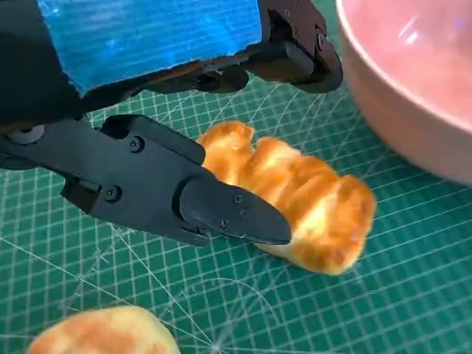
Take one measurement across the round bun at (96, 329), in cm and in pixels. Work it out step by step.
Actual span ≈ 5.2 cm
Edges: (46, 329), (168, 329)
Apparent span = 168 - 46 = 122 px
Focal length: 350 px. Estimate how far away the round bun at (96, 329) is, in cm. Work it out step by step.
Depth = focal length · actual span / apparent span = 350 · 5.2 / 122 = 14.9 cm
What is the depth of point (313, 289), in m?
0.196
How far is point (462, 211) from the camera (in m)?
0.221
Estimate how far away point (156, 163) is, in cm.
9.1
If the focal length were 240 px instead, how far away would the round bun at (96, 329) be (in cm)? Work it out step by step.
Depth = focal length · actual span / apparent span = 240 · 5.2 / 122 = 10.2 cm
